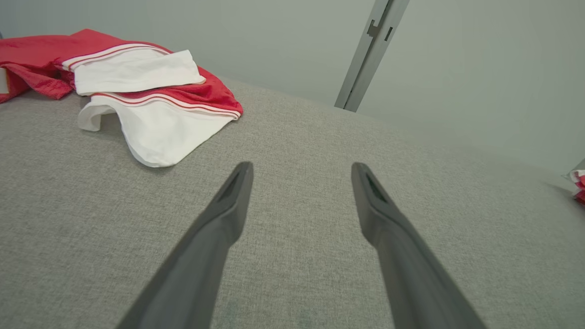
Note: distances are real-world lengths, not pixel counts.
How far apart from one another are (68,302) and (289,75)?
66.3 cm

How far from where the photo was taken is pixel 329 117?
15.49 inches

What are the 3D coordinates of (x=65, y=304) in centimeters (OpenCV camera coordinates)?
(-13.0, 8.0, 13.6)

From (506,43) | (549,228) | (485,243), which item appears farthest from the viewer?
(506,43)

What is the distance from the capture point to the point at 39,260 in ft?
0.48

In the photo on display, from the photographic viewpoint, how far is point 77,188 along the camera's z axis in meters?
0.18

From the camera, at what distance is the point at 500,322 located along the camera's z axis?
194 millimetres

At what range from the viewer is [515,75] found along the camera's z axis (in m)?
0.69

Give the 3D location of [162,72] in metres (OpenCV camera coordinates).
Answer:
(-0.160, -0.113, 0.296)

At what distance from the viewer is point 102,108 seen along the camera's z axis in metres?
0.21

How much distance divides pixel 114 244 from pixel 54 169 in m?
0.09

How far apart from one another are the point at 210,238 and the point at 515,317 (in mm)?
273

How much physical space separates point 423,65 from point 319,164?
0.59 m

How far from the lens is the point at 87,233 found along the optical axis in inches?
6.48

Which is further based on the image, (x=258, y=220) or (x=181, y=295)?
(x=258, y=220)

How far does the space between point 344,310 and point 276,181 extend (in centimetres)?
12.3

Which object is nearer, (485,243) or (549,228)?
(485,243)

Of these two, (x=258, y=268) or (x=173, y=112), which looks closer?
(x=258, y=268)

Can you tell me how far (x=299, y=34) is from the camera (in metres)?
0.63

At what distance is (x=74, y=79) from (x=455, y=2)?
0.78 metres

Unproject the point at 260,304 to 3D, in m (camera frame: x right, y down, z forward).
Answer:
(-0.021, 0.092, 0.163)

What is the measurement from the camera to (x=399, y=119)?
779mm

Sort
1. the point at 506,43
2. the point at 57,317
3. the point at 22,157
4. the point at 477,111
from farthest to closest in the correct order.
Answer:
the point at 477,111
the point at 506,43
the point at 22,157
the point at 57,317
